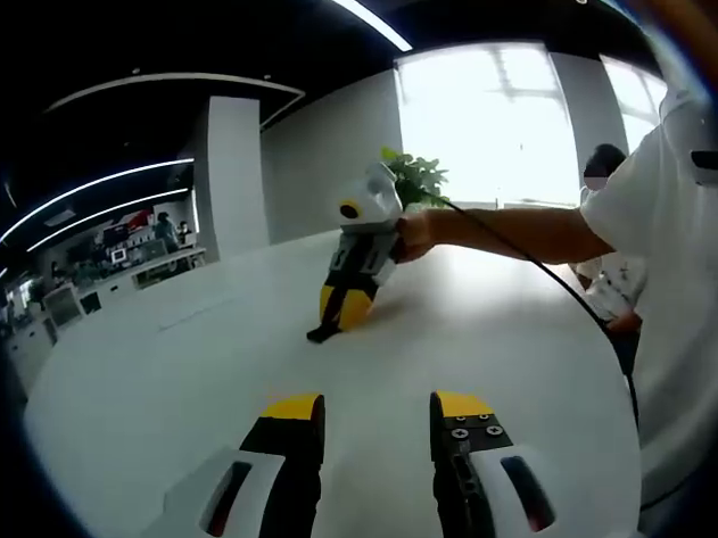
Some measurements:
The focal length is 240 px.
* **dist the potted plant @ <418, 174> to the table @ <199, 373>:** 88.9 centimetres
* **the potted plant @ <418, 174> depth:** 84.6 centimetres
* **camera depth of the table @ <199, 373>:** 18.8 centimetres
